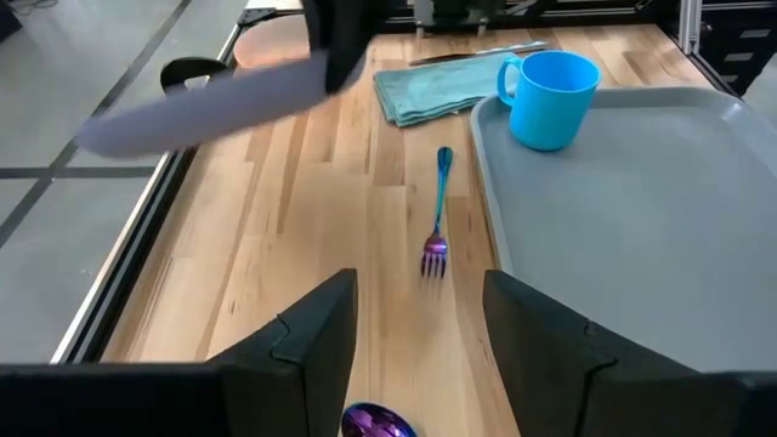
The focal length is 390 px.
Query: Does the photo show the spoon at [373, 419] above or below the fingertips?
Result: The spoon at [373, 419] appears below the fingertips in the photo.
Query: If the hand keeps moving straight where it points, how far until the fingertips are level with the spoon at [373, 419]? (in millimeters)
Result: The approach depth from the fingertips to the spoon at [373, 419] is about 120 millimeters.
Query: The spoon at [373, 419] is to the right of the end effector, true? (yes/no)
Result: no
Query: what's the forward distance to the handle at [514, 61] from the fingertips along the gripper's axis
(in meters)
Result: Looking down the gripper's axis, the fingertips are behind the handle at [514, 61] by 0.419 meters.
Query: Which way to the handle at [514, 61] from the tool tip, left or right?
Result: The lateral correction needed for the handle at [514, 61] is to the right.
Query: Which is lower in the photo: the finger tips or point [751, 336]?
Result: In the photo, point [751, 336] appears lower than the finger tips.
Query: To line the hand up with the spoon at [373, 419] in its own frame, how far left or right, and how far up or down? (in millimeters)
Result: In the end effector's frame, pointing the fingers straight at the spoon at [373, 419] calls for a shift of 24 millimeters left and 175 millimeters down.
